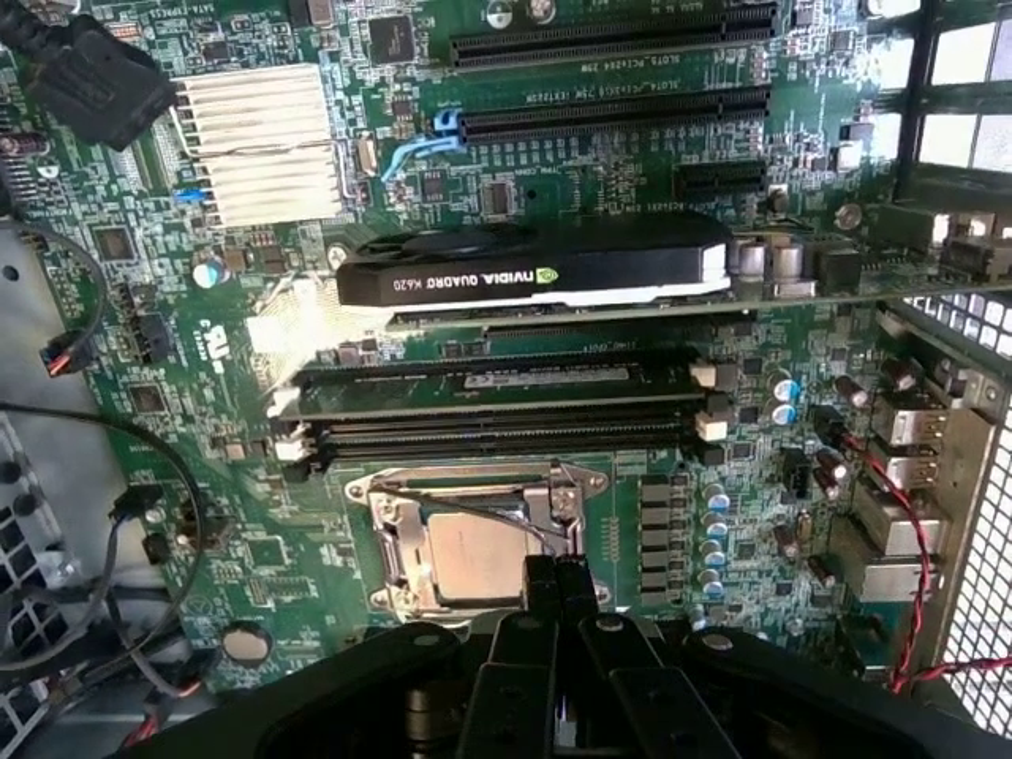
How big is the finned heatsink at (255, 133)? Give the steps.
Actual span ≈ 4.4 cm
Opposite edges: (248, 70), (267, 223)
Span in pixels = √((267 − 248)² + (223 − 70)²) = 154 px
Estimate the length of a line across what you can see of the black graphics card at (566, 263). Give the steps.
Actual span ≈ 8.8 cm
Opposite edges: (337, 278), (725, 254)
Span in pixels = √((725 − 337)² + (278 − 254)²) = 389 px
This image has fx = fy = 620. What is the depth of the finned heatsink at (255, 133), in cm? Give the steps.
Depth = focal length × actual span / span in pixels = 620 × 4.4 / 154 = 17.7 cm
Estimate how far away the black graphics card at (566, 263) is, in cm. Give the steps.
Depth = focal length × actual span / span in pixels = 620 × 8.8 / 389 = 14.0 cm
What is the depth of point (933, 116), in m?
0.174
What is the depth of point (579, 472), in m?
0.237
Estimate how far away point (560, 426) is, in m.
0.226
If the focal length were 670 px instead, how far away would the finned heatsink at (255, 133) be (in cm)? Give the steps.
Depth = focal length × actual span / span in pixels = 670 × 4.4 / 154 = 19.1 cm
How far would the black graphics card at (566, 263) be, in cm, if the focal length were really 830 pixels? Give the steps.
Depth = focal length × actual span / span in pixels = 830 × 8.8 / 389 = 18.8 cm
